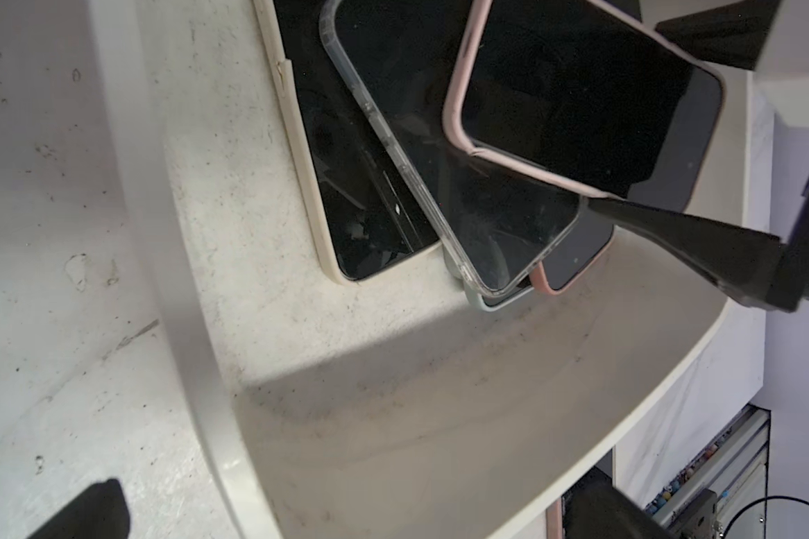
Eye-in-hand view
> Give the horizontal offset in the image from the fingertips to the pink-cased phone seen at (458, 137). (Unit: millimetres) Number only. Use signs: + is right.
+44
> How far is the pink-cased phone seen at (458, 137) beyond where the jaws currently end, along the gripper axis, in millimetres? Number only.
140
